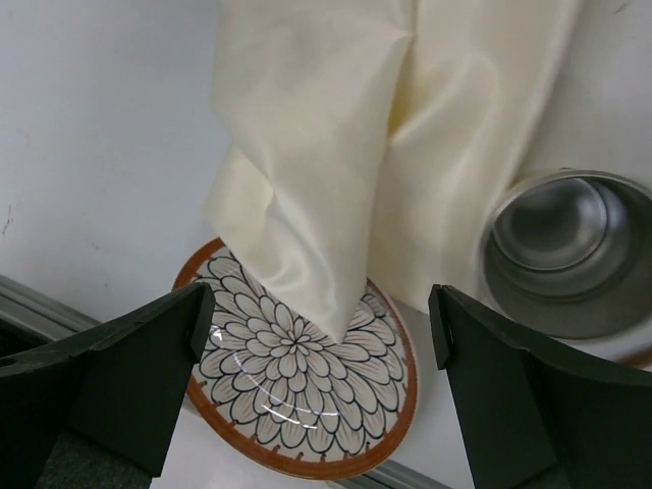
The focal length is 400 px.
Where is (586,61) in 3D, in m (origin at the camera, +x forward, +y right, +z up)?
(0.212, 0.135, 0.097)

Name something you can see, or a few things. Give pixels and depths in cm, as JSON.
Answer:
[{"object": "plate", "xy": [285, 397], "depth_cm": 33.9}, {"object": "cloth", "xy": [337, 153], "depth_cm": 23.2}, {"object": "cup", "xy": [565, 249], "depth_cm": 23.4}]

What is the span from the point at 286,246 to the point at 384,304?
2.99 inches

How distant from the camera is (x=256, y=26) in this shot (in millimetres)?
259

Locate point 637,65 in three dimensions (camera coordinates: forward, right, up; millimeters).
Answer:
(206, 157, 92)

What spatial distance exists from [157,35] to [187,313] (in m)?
0.258

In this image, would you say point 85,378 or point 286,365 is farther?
point 286,365

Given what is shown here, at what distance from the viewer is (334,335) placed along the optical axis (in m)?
0.236

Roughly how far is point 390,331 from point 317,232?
0.101 meters

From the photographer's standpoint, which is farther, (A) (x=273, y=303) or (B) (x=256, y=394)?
(B) (x=256, y=394)

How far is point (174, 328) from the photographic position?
4.80 inches

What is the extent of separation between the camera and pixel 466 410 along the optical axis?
0.381 ft

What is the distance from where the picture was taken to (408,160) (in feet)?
0.841

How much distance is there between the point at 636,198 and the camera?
18.9 cm

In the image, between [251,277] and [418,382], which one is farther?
[251,277]

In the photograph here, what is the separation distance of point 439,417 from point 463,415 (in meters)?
0.205

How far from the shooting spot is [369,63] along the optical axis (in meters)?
0.243

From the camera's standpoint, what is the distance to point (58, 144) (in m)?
0.364
